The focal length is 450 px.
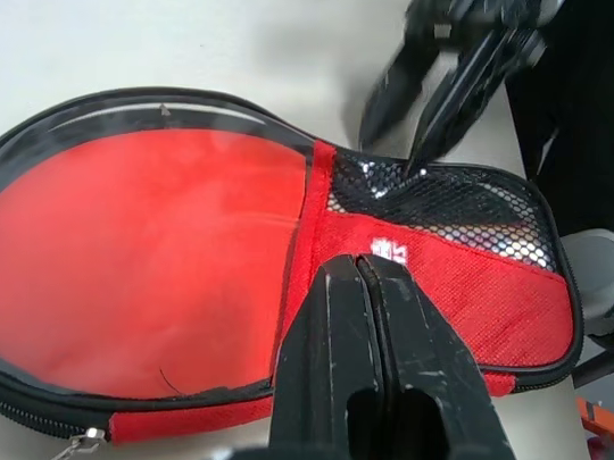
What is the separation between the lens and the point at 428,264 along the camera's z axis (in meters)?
0.194

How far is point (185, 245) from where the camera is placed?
0.210m

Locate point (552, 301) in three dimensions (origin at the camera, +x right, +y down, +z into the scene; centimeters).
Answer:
(10.8, 3.2, 19.4)

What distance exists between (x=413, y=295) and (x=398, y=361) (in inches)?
0.62

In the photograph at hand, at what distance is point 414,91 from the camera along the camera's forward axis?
24.7 cm

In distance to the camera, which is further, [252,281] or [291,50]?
[291,50]

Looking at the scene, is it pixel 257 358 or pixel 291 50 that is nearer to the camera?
pixel 257 358

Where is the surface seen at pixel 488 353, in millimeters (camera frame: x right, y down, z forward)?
(72, 49, 176)

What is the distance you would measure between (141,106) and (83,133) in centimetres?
3.3

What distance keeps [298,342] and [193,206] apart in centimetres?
16.3

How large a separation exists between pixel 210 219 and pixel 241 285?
4.0 centimetres

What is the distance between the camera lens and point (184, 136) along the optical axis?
242 mm

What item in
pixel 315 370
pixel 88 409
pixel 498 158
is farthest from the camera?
pixel 498 158

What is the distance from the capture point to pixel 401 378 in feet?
0.197

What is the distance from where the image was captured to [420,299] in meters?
0.074

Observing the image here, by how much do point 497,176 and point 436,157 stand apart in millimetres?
33

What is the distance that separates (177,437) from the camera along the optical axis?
17.1 centimetres

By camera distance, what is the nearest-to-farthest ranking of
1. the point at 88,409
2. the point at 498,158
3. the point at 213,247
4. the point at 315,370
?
the point at 315,370 < the point at 88,409 < the point at 213,247 < the point at 498,158

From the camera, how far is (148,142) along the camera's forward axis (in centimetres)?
23.8

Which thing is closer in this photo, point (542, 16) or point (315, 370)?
point (315, 370)

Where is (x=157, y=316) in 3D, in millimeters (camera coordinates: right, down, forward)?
(-62, 36, 190)

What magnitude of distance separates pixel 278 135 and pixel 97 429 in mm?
159

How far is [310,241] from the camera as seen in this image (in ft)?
0.667
